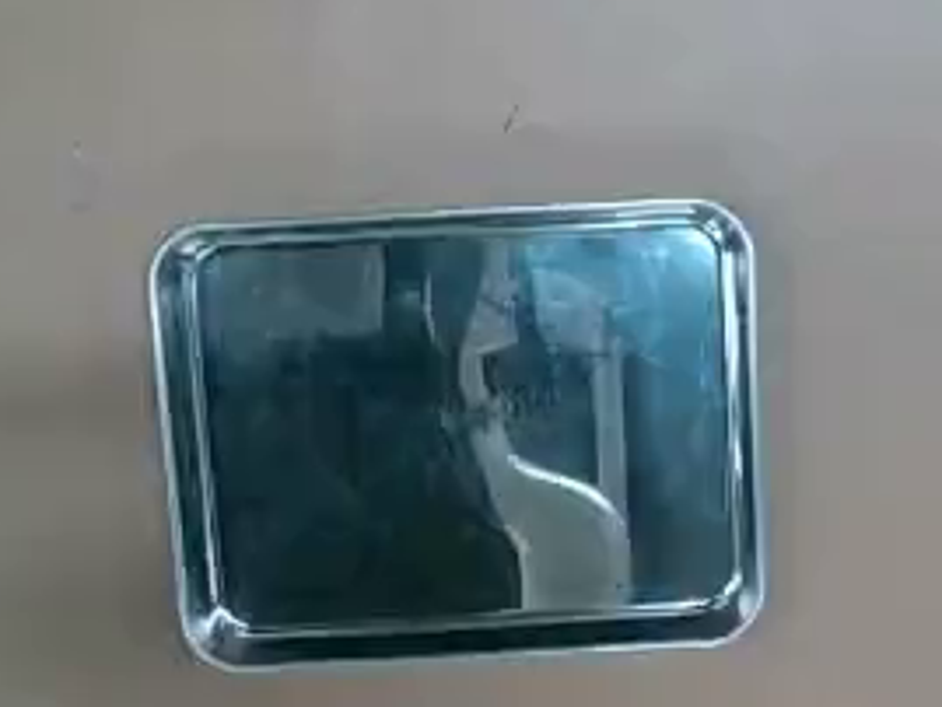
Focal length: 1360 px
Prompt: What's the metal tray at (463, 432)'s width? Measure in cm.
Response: 26.7 cm

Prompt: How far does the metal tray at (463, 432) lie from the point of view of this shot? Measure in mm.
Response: 616 mm

